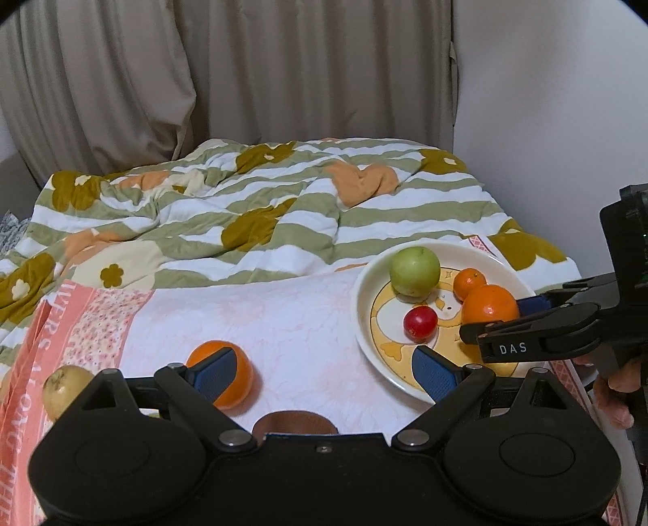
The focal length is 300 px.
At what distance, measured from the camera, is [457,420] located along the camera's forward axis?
0.07m

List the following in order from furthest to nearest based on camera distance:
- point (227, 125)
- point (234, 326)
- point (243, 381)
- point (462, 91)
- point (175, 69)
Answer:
point (227, 125), point (462, 91), point (175, 69), point (234, 326), point (243, 381)

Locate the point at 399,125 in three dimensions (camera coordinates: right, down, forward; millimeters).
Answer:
(354, -752, 1276)

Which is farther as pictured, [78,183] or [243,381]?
[78,183]

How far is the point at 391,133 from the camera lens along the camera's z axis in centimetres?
129.6

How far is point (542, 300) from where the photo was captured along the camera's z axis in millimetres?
219

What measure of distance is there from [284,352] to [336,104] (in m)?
1.23

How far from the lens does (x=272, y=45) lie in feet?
3.04

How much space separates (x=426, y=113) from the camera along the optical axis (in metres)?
1.20

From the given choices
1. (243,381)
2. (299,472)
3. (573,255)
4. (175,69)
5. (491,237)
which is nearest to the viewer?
(299,472)

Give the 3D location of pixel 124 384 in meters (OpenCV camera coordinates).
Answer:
(-0.065, 0.033, 0.078)

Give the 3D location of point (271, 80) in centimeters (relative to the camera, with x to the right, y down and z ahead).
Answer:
(-22.3, -84.5, 104.8)

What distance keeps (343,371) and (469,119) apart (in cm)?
119.6

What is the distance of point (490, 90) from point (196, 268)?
3.669ft

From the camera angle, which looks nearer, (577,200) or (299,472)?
(299,472)

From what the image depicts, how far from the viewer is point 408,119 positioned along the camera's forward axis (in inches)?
49.05

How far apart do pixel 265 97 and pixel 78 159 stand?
0.96m

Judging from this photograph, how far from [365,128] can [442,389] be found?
1386 mm

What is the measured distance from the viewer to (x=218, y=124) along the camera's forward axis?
1140 millimetres

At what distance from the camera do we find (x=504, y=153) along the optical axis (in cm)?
85.1

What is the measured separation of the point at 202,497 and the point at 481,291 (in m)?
0.27

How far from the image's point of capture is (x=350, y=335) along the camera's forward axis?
0.29 meters

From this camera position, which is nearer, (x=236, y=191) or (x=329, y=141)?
(x=236, y=191)
